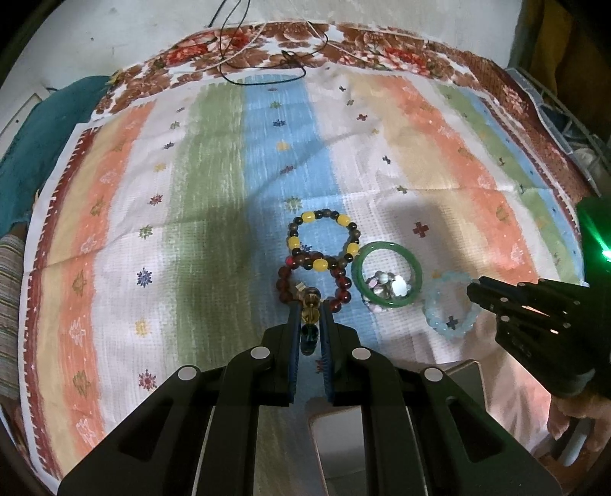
1. is the point at (118, 183) closer than 600 millimetres to the camera
yep
2. is the point at (494, 180) closer than 140 millimetres to the camera
nope
3. is the point at (153, 103) closer than 200 millimetres to the camera
nope
